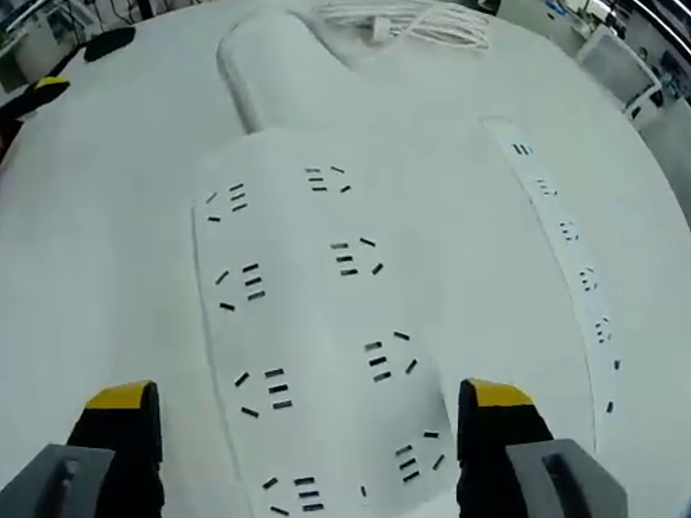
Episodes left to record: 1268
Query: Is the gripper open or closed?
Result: Open
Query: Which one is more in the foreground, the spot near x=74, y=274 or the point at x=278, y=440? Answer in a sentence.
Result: The point at x=278, y=440 is closer.
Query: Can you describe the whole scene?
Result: A gripper with two black and yellow fingers is over a large white surface. On the surface are a white sheet and a narrow white strip, both marked with small dark dashes, and a coiled white cable lies near the far edge. A cluttered room is partly visible in the background.
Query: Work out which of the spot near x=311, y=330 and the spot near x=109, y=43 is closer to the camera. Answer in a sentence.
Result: That's the spot near x=311, y=330.
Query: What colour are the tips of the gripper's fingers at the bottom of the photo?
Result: Yellow and black
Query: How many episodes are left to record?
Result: 1268 episodes
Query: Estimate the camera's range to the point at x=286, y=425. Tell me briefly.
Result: 97 mm or so.
